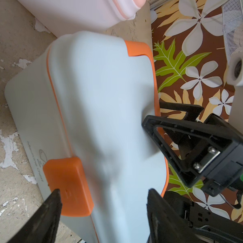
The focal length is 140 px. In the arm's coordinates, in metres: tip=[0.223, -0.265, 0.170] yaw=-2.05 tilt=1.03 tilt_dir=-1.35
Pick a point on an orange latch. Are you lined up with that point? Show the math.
Orange latch: pixel (67, 184)
Going straight down, the gripper lands at: (78, 187)
Error right in the image ≈ -0.003 m
Error up in the image ≈ 0.001 m
Image right, in the arm's axes = (cos(yaw), sin(yaw)) = (cos(-2.05), sin(-2.05)) = (-0.461, -0.887)
Image up, in the arm's axes = (-sin(yaw), cos(yaw)) = (0.887, -0.461)
Move = error right · image right + error up · image up = -0.003 · (-0.461, -0.887) + 0.001 · (0.887, -0.461) = (0.002, 0.002) m
Target = tip + move = (0.223, -0.265) + (0.002, 0.002) = (0.225, -0.263) m
Distance to move = √(0.002² + 0.002²) = 0.003 m
Lined up (within 0.02 m)? 0.003 < 0.02, so yes
